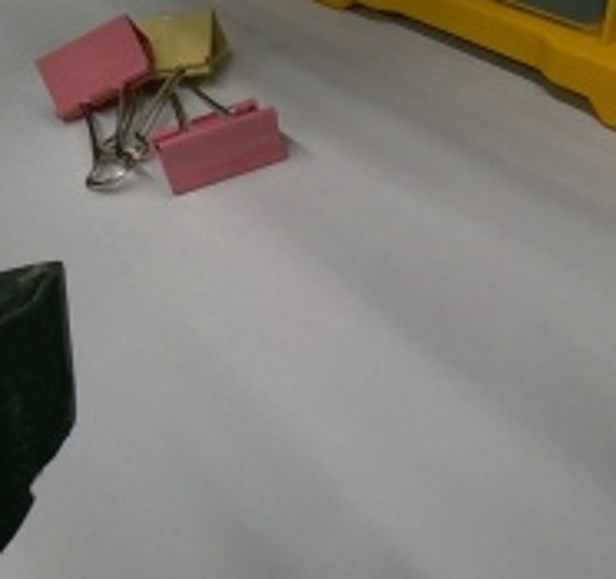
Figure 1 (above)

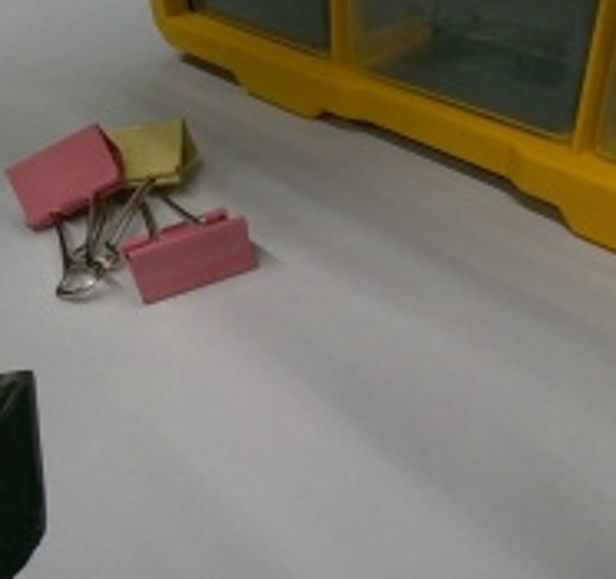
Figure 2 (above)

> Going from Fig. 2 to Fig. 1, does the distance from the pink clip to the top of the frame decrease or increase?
Decrease
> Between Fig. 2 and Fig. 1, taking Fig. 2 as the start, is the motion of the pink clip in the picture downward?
No
